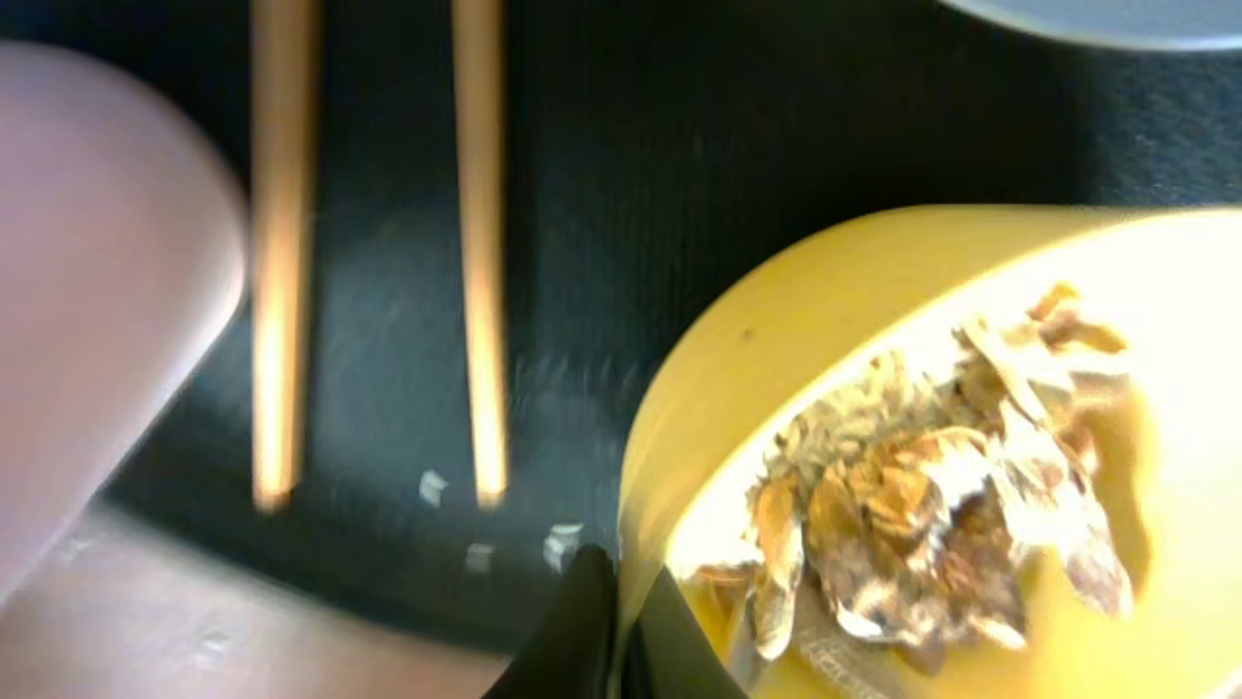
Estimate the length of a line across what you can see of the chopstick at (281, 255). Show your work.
Real span ≈ 1.0 cm
Edge pixels: (257, 255), (311, 255)
Span in pixels = 311 − 257 = 54 px
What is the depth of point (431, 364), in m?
0.129
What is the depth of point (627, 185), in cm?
11.0
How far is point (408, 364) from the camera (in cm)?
13.0
